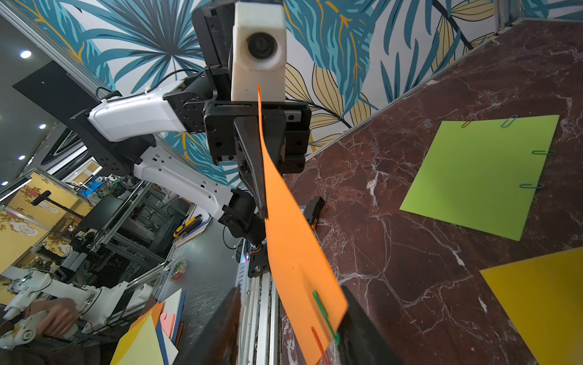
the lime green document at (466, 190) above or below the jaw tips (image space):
Above
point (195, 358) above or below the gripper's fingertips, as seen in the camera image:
Below
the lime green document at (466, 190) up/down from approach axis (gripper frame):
72 millimetres down
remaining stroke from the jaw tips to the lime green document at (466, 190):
224 millimetres
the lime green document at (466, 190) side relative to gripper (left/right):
Right
